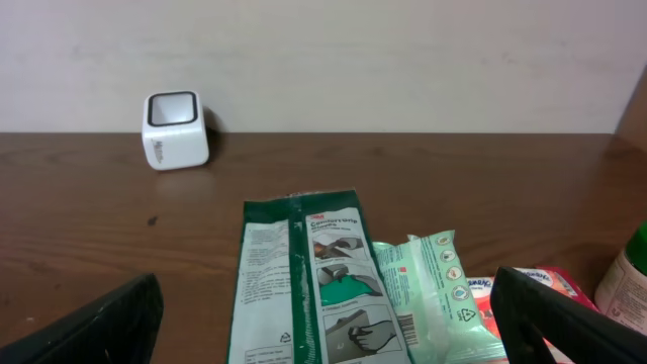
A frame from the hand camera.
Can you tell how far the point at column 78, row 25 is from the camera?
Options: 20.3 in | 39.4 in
20.3 in
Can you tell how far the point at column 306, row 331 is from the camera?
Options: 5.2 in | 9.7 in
9.7 in
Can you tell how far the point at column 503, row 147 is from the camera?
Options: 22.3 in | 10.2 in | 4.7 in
22.3 in
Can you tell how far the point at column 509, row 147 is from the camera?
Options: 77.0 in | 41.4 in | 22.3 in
22.3 in
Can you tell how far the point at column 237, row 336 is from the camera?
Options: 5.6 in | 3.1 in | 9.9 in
9.9 in
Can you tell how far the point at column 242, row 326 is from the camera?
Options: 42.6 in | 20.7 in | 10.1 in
10.1 in
